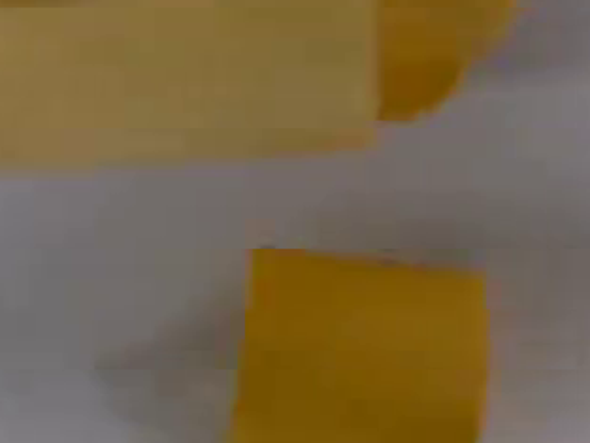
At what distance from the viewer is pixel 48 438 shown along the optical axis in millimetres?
119

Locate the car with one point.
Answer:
(138,76)

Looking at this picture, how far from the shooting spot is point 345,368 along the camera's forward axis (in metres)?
0.092

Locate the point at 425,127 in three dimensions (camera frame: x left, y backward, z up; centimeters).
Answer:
(-1.6, -8.7, 1.1)

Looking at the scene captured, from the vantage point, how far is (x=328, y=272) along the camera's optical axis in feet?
0.317

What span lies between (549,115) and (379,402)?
4.0 cm

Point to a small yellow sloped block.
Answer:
[359, 379]

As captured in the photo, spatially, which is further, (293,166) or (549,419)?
(549,419)

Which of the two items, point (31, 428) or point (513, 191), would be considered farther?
point (31, 428)

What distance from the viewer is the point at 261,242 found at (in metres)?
0.097

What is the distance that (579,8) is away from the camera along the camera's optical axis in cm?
7.9

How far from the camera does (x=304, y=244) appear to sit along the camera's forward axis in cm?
9.7

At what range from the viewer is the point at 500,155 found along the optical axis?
8.9cm

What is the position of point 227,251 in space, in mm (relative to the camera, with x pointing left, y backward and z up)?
(9, -98, -4)

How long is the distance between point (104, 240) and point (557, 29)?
0.061 m

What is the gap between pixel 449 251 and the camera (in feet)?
0.319

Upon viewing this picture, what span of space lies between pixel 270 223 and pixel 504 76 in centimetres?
3.4

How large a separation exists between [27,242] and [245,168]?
3.1 cm
